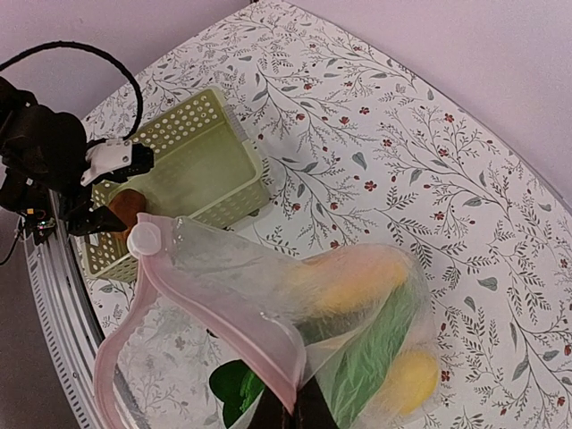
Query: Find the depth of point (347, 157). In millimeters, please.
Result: Roughly 449 mm from the viewpoint.
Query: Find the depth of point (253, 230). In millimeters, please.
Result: Roughly 431 mm from the viewpoint.
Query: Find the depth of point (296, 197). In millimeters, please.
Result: Roughly 439 mm from the viewpoint.
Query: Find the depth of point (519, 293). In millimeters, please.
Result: Roughly 320 mm from the viewpoint.
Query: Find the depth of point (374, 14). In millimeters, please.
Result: Roughly 481 mm from the viewpoint.
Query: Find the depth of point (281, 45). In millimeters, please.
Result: Roughly 588 mm from the viewpoint.
